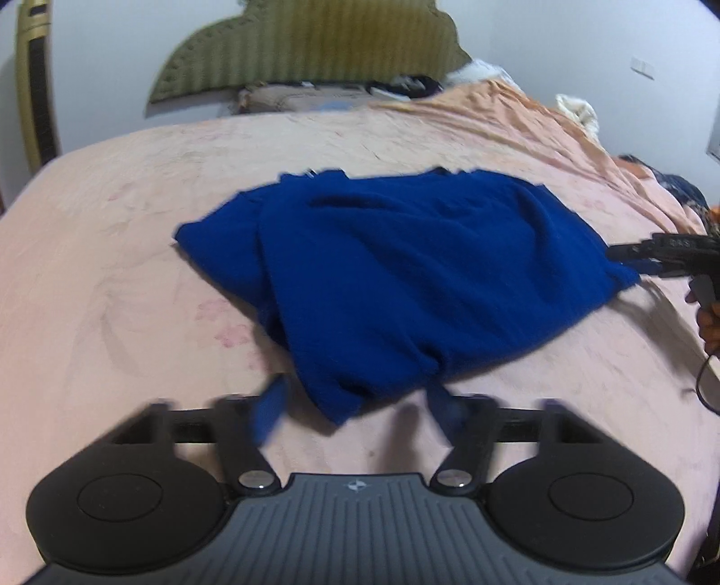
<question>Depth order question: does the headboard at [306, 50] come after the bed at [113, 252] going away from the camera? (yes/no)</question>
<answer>yes</answer>
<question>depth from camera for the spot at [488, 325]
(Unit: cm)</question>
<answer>19 centimeters</answer>
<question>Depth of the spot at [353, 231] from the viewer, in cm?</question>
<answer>24 centimeters</answer>
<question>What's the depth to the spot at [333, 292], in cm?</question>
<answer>19 centimeters</answer>
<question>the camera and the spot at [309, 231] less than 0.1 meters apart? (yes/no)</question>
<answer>no</answer>
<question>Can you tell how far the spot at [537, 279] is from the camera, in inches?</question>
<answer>9 inches</answer>
